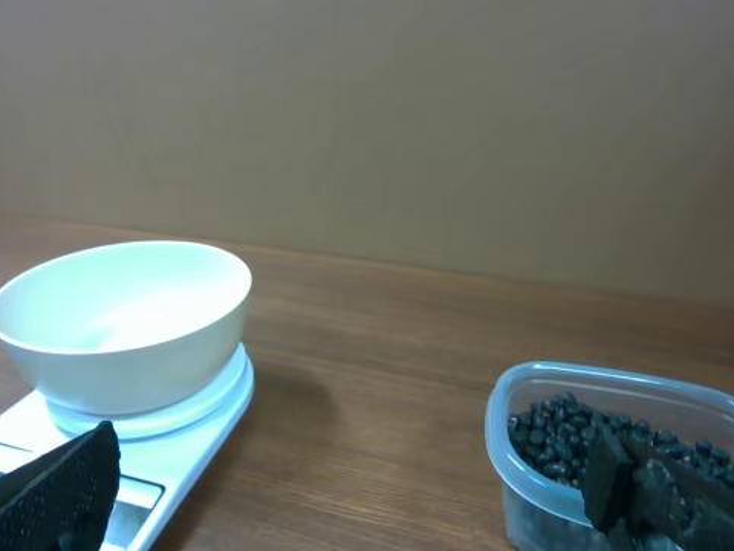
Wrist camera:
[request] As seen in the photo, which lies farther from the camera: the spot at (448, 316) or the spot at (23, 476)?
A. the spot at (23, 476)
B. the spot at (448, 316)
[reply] B. the spot at (448, 316)
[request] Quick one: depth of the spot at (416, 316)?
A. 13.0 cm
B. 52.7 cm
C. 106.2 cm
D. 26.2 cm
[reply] B. 52.7 cm
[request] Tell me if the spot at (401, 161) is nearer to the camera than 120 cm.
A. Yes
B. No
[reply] A. Yes
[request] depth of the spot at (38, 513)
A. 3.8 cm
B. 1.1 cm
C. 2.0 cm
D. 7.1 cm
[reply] D. 7.1 cm
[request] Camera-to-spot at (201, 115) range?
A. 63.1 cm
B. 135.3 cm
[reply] A. 63.1 cm
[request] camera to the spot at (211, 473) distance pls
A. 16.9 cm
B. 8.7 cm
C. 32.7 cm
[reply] C. 32.7 cm
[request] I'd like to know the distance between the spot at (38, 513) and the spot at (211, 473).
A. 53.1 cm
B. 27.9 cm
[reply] B. 27.9 cm
